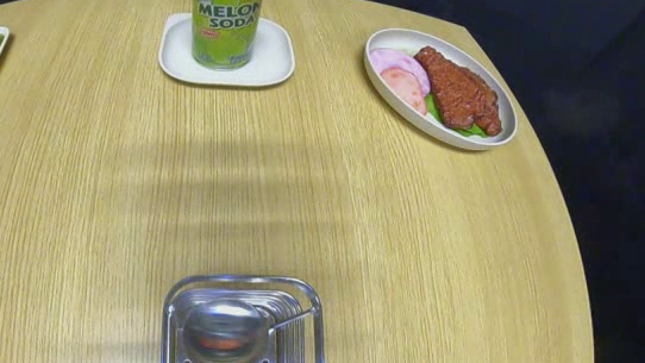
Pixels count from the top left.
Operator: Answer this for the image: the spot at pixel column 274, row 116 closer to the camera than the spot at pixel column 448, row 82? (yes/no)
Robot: yes
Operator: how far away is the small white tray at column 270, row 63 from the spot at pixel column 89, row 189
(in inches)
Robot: about 9.0in
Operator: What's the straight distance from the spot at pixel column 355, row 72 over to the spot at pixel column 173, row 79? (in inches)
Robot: about 7.6in
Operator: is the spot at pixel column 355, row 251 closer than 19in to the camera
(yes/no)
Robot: yes
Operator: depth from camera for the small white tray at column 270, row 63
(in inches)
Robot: about 15.3in
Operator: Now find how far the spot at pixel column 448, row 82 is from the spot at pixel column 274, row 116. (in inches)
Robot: about 8.1in
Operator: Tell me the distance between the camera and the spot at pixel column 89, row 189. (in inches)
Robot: about 10.6in
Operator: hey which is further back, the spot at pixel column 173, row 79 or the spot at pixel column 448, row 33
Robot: the spot at pixel column 448, row 33
